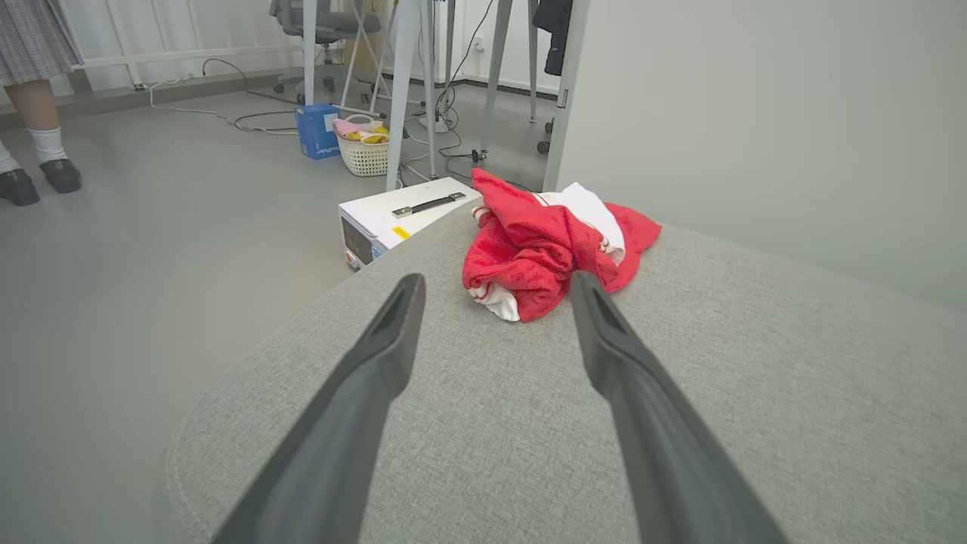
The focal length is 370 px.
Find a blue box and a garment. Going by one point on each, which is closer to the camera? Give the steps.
Blue box: pixel (317, 115), depth ~ 141.0 cm
Garment: pixel (535, 244), depth ~ 29.4 cm
Depths: 29.4 < 141.0
Closer: garment
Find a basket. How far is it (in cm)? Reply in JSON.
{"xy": [364, 156], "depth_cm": 131.9}
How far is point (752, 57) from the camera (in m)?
0.513
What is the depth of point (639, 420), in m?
0.064
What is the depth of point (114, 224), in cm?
101.9
